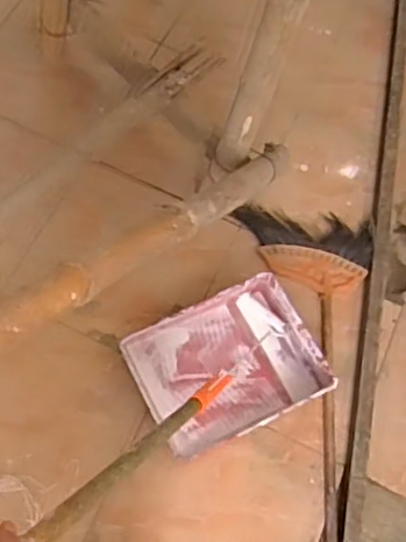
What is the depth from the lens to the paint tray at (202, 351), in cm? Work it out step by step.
Opposite edges: (145, 403), (304, 326)
Physical size parallel to the image plane ~ 36.9 cm
Size in the image = sqrt((304 - 145)**2 + (403 - 326)**2) = 177 px
Focal length ~ 670 px
Depth = focal length * physical size / size in the image = 670 * 36.9 / 177 = 139.7 cm
